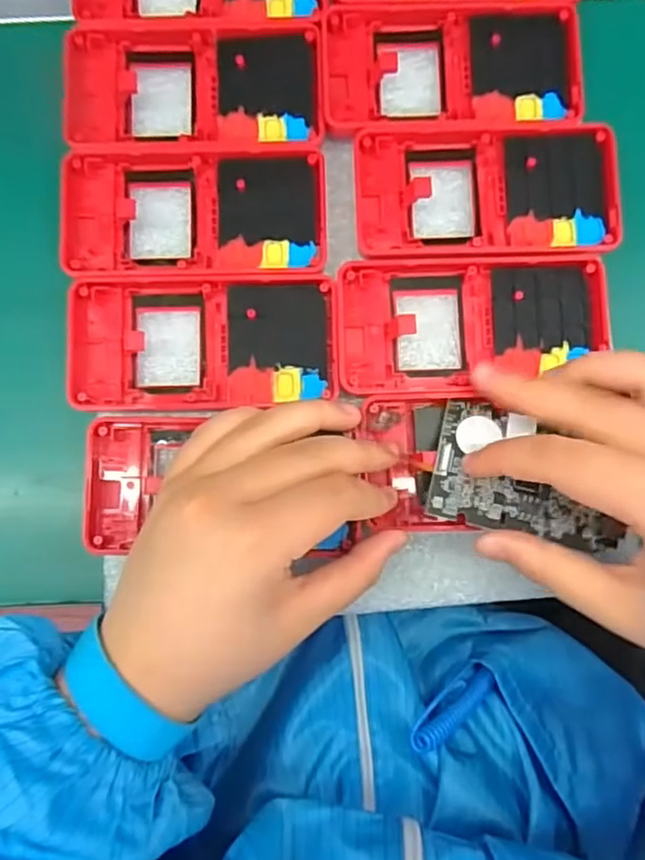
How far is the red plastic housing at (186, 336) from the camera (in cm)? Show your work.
Endpoints: (67, 346), (335, 343)
Actual span: about 12.3 cm
Span in pixels = sqrt((335 - 67)^2 + (346 - 343)^2) = 268 px
Focal length: about 630 px
Distance = focal length * actual span / span in pixels = 630 * 12.3 / 268 = 28.9 cm
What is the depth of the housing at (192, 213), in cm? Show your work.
Endpoints: (59, 215), (326, 212)
Actual span: about 12.6 cm
Span in pixels = sqrt((326 - 59)^2 + (215 - 212)^2) = 267 px
Distance = focal length * actual span / span in pixels = 630 * 12.6 / 267 = 29.7 cm
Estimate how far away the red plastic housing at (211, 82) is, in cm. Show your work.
Endpoints: (64, 84), (321, 84)
Actual span: about 12.3 cm
Span in pixels = 321 - 64 = 257 px
Distance = focal length * actual span / span in pixels = 630 * 12.3 / 257 = 30.2 cm
